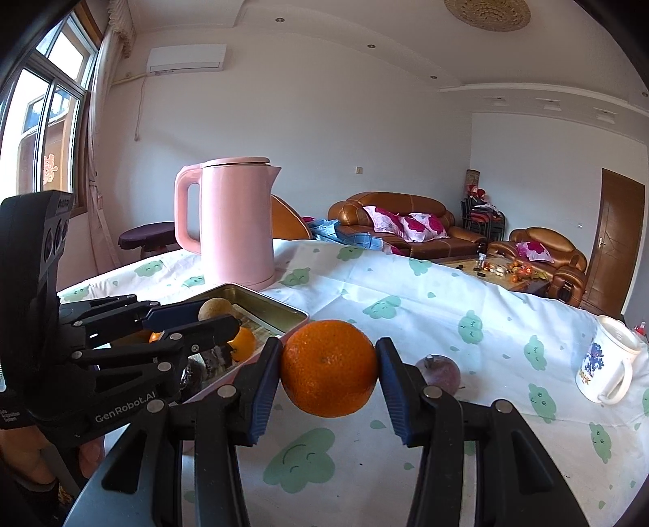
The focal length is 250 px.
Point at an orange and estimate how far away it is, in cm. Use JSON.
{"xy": [329, 373], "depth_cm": 9.6}
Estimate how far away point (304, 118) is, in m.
2.296
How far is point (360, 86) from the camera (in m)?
2.404
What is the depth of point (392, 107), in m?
2.705
